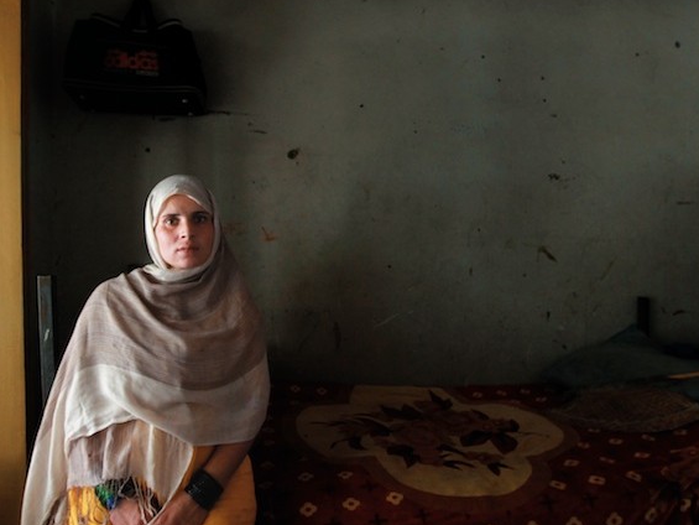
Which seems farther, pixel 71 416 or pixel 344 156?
pixel 344 156

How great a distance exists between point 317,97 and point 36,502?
5.85 ft

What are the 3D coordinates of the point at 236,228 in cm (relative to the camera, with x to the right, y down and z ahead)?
(-49, -15, 236)

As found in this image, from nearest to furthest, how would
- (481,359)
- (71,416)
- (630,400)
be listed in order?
(71,416)
(630,400)
(481,359)

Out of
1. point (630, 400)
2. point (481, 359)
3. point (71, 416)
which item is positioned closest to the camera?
point (71, 416)

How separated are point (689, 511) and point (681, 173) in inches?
63.7

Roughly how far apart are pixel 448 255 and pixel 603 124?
3.07ft

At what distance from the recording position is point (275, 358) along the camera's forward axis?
7.95 feet

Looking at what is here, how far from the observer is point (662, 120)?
2544mm

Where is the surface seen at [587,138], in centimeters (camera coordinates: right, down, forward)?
(109, -57, 251)

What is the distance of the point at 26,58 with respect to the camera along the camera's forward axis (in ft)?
5.33

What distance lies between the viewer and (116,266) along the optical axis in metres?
2.34

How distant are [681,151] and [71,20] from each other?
109 inches

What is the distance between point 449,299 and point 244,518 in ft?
4.67

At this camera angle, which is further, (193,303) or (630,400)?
(630,400)

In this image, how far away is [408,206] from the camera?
2.44 meters

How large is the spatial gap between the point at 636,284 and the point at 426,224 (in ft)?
3.45

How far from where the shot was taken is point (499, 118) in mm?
2456

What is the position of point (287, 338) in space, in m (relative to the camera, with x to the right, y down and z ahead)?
(-0.28, 0.34, 2.42)

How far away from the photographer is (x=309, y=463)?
1650 mm

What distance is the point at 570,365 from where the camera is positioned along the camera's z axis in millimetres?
2374

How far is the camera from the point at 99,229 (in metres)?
2.31

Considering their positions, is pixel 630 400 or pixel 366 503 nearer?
pixel 366 503
